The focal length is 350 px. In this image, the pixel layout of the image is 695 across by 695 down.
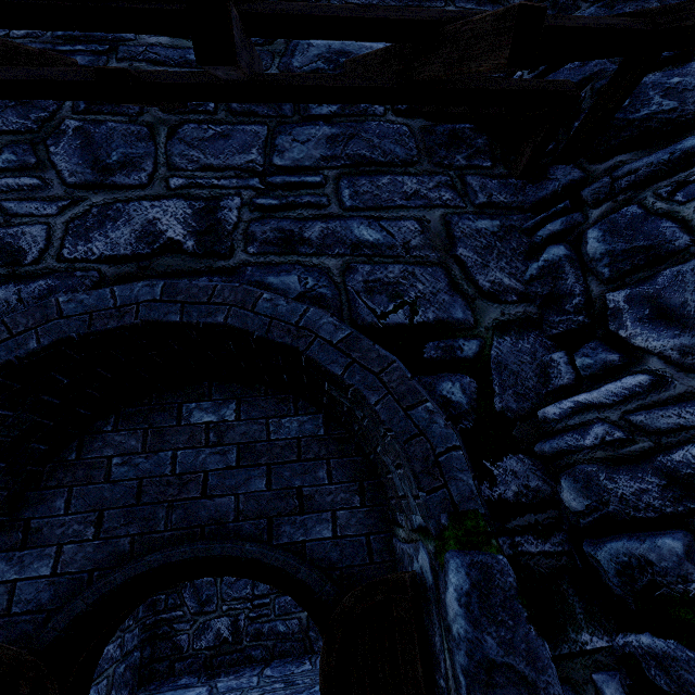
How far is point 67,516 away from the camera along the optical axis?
249 cm

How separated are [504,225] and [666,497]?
1.92m

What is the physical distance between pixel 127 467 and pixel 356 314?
2115 millimetres

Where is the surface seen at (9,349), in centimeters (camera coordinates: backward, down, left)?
(-184, 1, 179)

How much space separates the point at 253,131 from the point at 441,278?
6.33ft

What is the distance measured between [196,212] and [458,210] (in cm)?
191

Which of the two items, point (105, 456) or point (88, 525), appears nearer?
point (88, 525)

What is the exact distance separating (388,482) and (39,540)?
8.06 ft

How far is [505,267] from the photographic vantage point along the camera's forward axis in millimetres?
2436

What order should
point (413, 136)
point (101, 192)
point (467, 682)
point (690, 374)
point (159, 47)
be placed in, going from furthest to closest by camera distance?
point (159, 47), point (413, 136), point (101, 192), point (690, 374), point (467, 682)

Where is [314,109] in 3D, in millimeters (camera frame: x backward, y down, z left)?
(-2967, -2035, 283)

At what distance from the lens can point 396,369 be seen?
197cm

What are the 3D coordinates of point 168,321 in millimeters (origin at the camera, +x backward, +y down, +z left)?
(-1990, -146, 1023)

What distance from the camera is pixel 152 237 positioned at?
2.30 metres

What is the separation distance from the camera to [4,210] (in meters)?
2.30

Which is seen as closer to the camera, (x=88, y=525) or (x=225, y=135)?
(x=88, y=525)

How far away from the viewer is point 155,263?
222cm

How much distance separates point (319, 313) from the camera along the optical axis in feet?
6.80

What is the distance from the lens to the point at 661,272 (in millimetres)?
1880

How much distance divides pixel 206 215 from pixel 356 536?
255 cm

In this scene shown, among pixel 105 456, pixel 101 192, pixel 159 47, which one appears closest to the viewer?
pixel 101 192

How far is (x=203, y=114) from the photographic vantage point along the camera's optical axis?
283 cm
